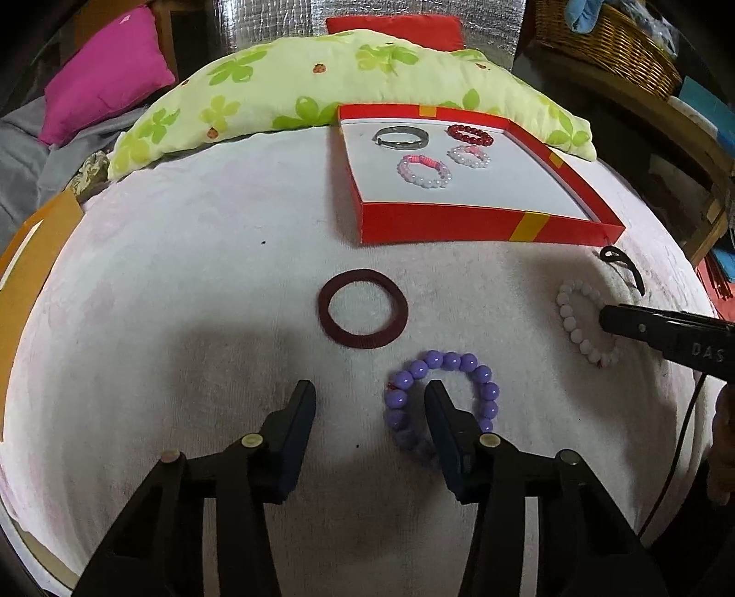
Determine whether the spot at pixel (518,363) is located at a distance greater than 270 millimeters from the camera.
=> No
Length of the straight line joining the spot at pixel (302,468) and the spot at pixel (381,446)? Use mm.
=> 37 millimeters
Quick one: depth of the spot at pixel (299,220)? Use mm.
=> 200 millimeters
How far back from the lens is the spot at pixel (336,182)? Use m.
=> 0.231 meters
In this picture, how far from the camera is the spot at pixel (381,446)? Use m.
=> 0.116 meters
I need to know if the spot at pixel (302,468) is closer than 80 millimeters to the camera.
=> No
